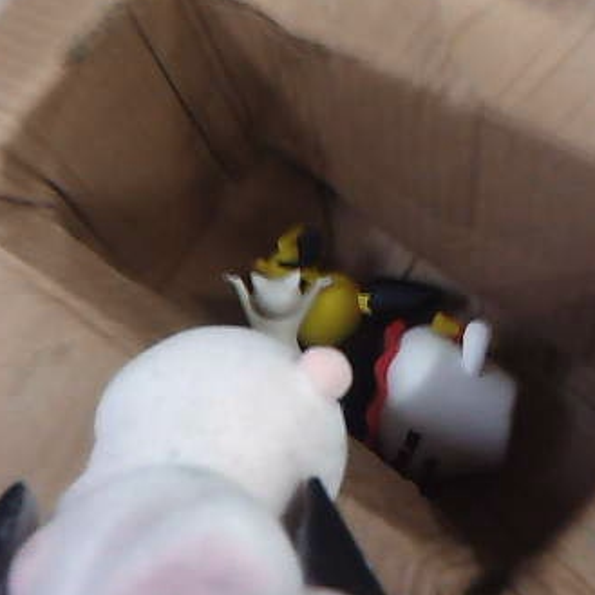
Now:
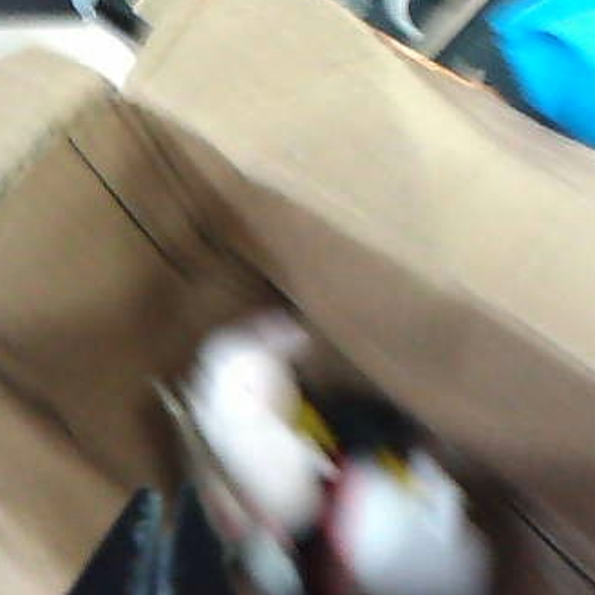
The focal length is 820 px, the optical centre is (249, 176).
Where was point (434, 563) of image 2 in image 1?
[461, 395]
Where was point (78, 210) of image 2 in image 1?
[139, 89]
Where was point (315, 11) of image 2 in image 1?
out of view
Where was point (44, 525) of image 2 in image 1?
[126, 311]
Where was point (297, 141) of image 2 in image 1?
[333, 1]
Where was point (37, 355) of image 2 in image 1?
[102, 225]
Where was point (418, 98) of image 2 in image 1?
out of view
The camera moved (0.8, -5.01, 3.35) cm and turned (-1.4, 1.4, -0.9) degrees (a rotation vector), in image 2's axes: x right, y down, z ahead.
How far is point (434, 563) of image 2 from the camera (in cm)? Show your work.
Same point in image 1: (461, 395)
Lens distortion: small
Corrected for the turn = (461, 395) rotated by (1.4, -1.4, 0.9) degrees = (435, 376)
Parallax in y = 376 - 563 = -187 px
Pixels from centre = 376 - 176 = 200 px
Depth = (focal length * move down - pixels from centre * move ahead) / parallax = (820 * (-5.01) - 200 * 3.35) / (-187) = (-4108.2 - 670) / (-187) = -4778.2 / (-187) = 25.6 cm
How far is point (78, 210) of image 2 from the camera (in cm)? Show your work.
Same point in image 1: (139, 89)
Lens distortion: small
Corrected for the turn = (139, 89) rotated by (1.4, -1.4, 0.9) degrees = (120, 66)
Parallax in y = 66 - 210 = -144 px
Pixels from centre = 66 - 176 = -110 px
Depth = (focal length * move down - pixels from centre * move ahead) / parallax = (820 * (-5.01) - (-110) * 3.35) / (-144) = (-4108.2 - (-368.5)) / (-144) = -3739.7 / (-144) = 26.0 cm
